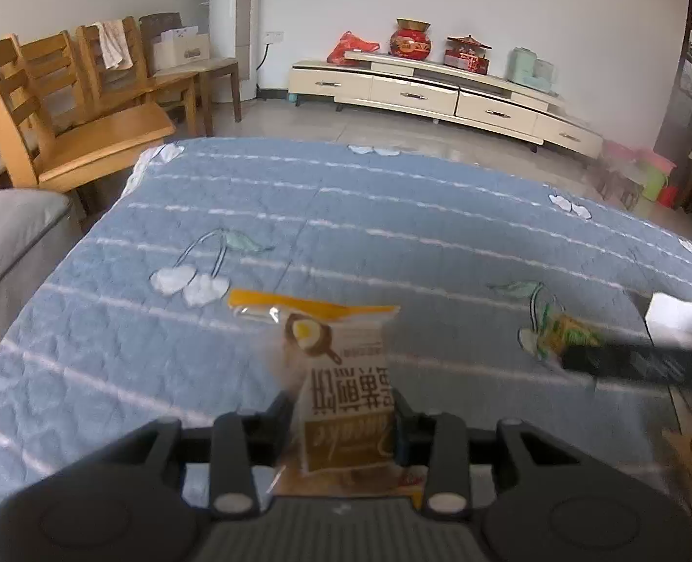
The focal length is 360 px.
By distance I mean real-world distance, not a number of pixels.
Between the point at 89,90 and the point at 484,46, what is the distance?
226.9 cm

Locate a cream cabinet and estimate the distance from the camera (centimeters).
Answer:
(441,98), 210.5 centimeters

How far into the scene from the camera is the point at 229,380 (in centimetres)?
18.9

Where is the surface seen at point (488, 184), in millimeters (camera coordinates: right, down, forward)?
(174, -121, 412)

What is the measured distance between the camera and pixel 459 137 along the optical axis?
2158 mm

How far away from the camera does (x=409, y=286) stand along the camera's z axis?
26.0 cm

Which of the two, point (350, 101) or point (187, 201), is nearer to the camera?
point (187, 201)

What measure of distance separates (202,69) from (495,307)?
6.085ft

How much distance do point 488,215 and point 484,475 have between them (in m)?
0.273

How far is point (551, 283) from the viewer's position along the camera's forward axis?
28.2 cm

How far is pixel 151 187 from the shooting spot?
0.355 metres

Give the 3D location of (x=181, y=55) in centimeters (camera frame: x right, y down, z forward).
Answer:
(-87.5, -125.0, 155.0)

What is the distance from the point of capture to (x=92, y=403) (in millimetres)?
163

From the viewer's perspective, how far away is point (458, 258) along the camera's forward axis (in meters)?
0.293

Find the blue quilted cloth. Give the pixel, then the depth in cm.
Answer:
[344,224], 31.4 cm

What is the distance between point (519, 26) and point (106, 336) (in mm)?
2733

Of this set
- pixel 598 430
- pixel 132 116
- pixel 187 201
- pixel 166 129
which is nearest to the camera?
pixel 598 430

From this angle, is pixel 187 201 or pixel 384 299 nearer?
pixel 384 299

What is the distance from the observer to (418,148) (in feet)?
6.303

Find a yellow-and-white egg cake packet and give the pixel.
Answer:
(339,380)
